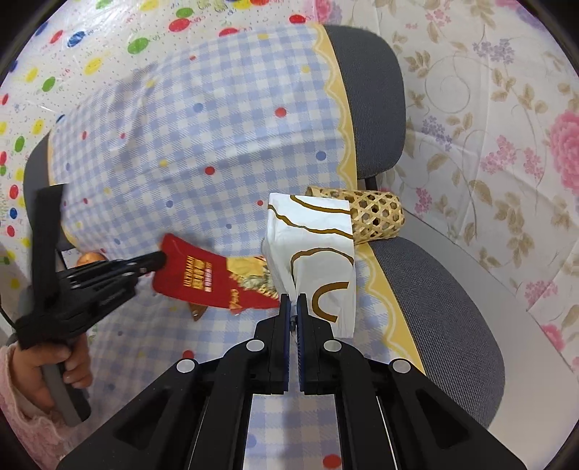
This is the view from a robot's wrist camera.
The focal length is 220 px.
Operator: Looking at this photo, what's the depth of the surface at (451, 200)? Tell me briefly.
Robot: Its depth is about 335 millimetres.
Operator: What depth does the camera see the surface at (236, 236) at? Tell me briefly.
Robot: About 360 millimetres.
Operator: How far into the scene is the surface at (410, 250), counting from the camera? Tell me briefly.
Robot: About 292 millimetres.
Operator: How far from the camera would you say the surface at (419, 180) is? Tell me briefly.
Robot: 393 millimetres or so.
